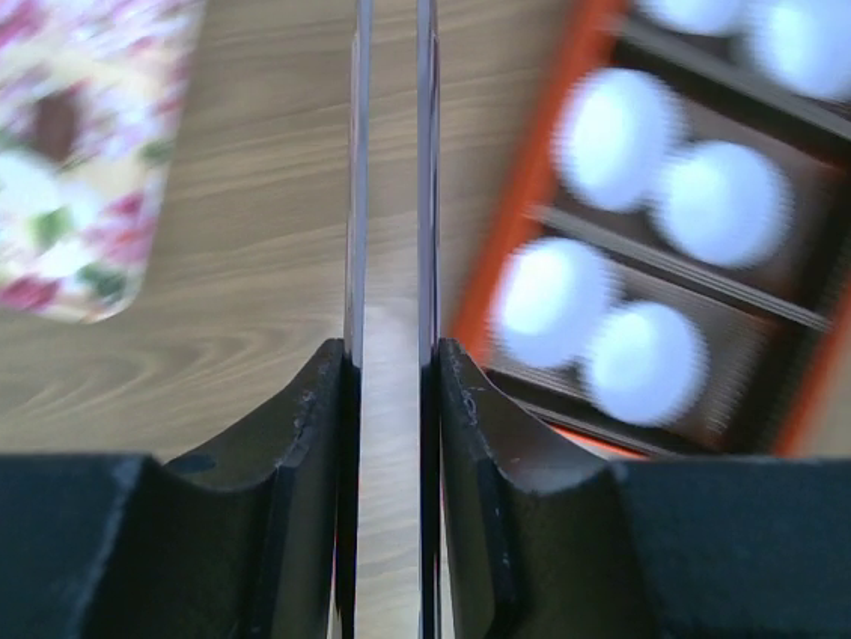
Is the list [the white paper cup at column 559, row 285, the small dark brown chocolate at column 56, row 112] already sorted by image x from smallest to largest, with x growing rightward?
No.
Scanning the photo bottom row first and moving up, which gets encountered later, the small dark brown chocolate at column 56, row 112 or the white paper cup at column 559, row 285?
The small dark brown chocolate.
Suppose a gap were cut just big enough for the white paper cup at column 559, row 285 to drop through. Could the small dark brown chocolate at column 56, row 112 be dropped through it?
Yes.
Placing ten identical items end to end, which would make the shorter row: ten of the small dark brown chocolate at column 56, row 112 or the white paper cup at column 559, row 285?
The small dark brown chocolate.
Swiping on a touchscreen showing this image from the small dark brown chocolate at column 56, row 112 straight over to the white paper cup at column 559, row 285, would the swipe go left or right?
Right.
